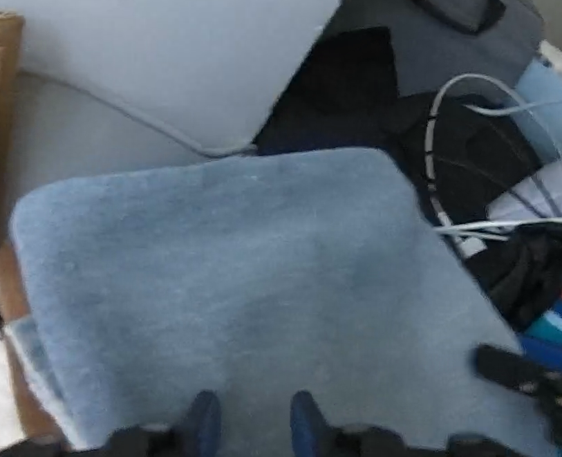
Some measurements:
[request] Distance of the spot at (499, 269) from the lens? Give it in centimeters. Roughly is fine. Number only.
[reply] 33
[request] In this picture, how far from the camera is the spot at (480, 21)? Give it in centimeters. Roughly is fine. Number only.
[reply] 54
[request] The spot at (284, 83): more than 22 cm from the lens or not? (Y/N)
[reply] Y
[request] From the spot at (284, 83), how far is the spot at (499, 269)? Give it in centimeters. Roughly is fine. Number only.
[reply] 19
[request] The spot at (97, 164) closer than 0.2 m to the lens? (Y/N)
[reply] N
